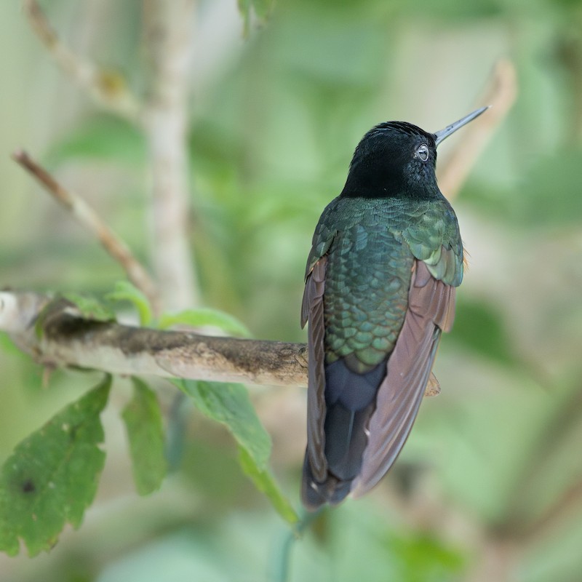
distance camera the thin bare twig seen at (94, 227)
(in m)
0.372 m.

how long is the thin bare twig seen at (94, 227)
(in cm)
5.5 cm.

